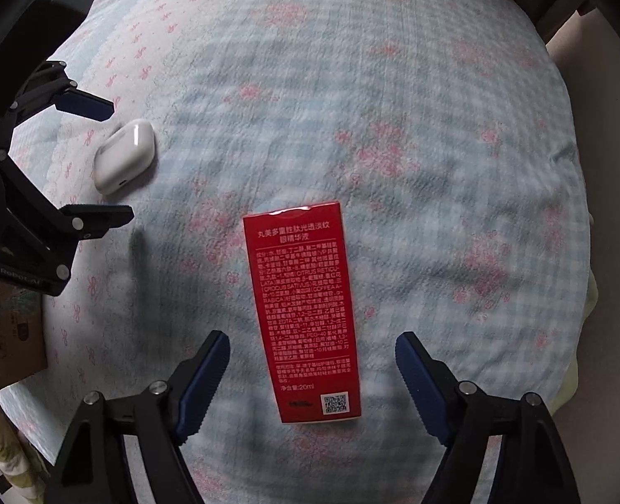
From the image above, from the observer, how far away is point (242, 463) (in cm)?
13.2

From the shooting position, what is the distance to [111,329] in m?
0.133

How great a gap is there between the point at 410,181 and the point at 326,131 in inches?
2.27

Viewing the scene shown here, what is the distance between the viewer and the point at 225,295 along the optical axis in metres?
0.138

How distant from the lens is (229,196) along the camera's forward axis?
0.139 meters

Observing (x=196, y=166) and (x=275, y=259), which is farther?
(x=196, y=166)

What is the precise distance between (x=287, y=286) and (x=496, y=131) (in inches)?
7.58

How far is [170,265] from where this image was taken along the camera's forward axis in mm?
137

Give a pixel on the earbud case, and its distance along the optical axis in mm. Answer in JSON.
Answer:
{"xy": [124, 155], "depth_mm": 127}

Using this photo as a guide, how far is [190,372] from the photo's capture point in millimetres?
77

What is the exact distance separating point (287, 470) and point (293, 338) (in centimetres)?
12.3

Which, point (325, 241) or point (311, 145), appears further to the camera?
point (311, 145)

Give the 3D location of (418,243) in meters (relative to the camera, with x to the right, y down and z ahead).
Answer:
(0.063, -0.005, 0.138)

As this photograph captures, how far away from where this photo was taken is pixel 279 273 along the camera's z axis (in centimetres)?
10.3

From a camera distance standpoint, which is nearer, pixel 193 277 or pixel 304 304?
pixel 304 304

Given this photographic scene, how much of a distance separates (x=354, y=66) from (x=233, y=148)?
0.102 metres

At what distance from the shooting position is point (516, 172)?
140mm

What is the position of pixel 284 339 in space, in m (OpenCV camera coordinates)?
(-0.011, 0.037, 0.102)
